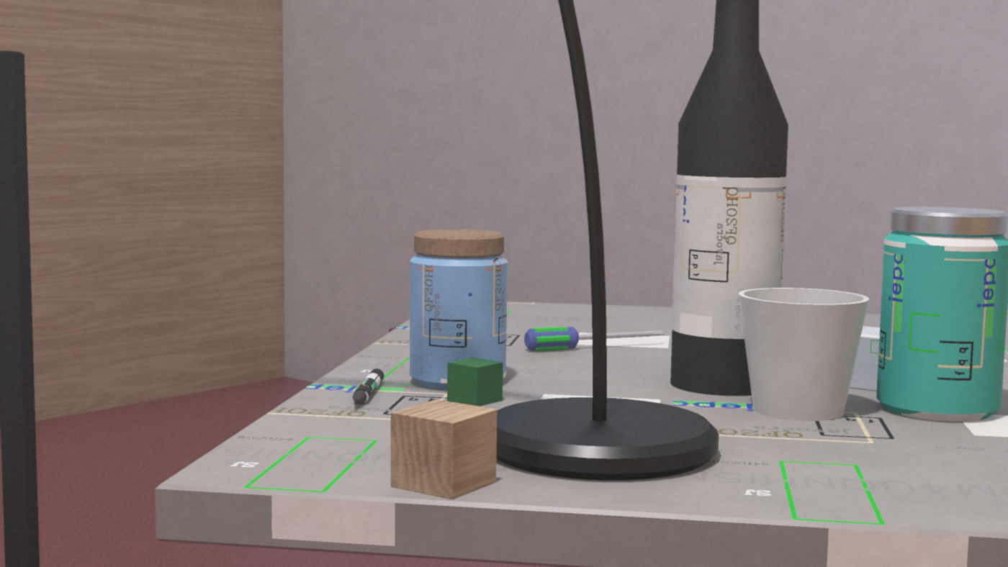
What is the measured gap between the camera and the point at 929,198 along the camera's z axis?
3062mm

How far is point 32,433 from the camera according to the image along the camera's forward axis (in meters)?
2.247

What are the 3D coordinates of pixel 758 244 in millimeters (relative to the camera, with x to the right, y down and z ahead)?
(173, -27, 885)

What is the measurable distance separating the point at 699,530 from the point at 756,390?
237 mm

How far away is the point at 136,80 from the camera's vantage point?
13.279 ft

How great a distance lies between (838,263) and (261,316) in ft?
6.948

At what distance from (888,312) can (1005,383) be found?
0.173 m

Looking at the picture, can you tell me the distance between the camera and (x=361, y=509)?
643mm

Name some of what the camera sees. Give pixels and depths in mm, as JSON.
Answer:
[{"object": "block", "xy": [443, 448], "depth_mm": 640}]

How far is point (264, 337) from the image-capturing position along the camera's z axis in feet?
14.876

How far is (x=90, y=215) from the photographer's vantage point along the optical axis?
13.012 feet

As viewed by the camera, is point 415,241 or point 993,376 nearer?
point 993,376

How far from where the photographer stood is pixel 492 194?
3929 millimetres

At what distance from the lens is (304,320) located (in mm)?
4528

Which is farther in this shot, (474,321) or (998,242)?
(474,321)

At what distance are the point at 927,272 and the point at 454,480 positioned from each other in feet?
1.165

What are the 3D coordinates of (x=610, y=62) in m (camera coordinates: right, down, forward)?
(0.297, -0.612, 3.610)
